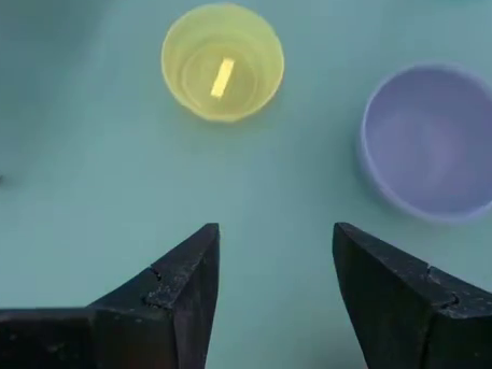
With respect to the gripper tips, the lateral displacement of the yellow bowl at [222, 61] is 3.7 cm to the left.
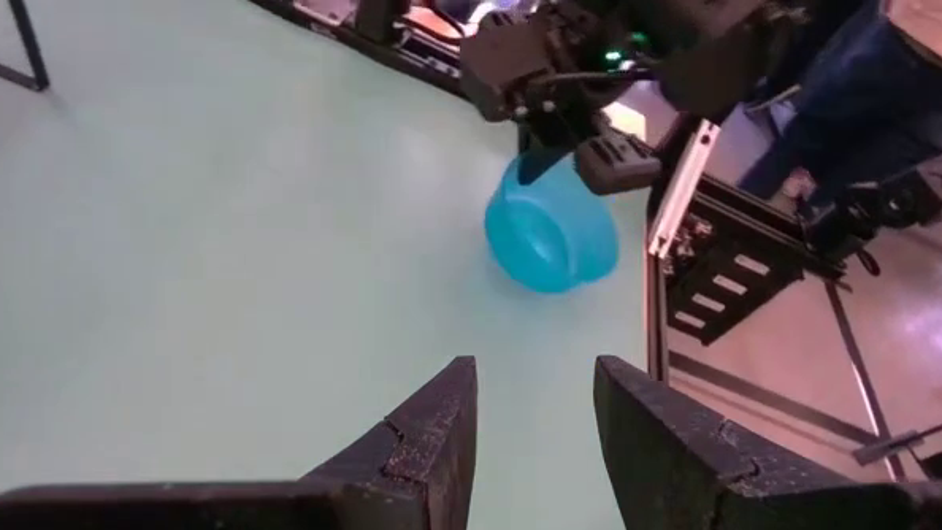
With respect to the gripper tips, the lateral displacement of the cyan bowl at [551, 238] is 4.1 cm to the right.
